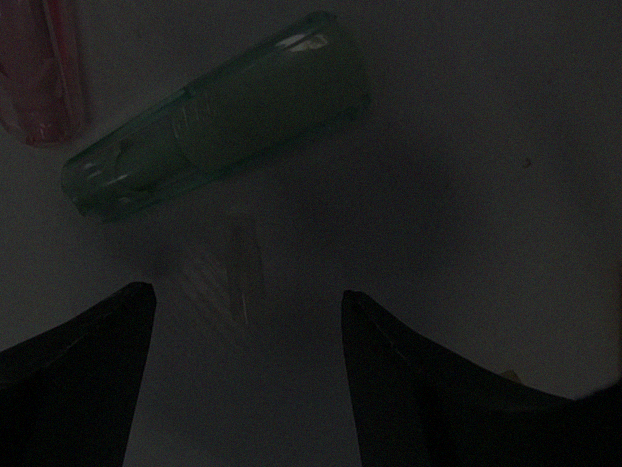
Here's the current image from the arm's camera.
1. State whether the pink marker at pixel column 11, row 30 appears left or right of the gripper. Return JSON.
{"estimate": "left"}
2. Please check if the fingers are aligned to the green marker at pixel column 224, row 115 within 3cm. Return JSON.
{"estimate": false}
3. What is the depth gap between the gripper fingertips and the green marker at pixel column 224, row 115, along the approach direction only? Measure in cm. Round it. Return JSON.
{"estimate_cm": 2}
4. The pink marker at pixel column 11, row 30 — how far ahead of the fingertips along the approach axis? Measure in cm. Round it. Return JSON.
{"estimate_cm": 3}
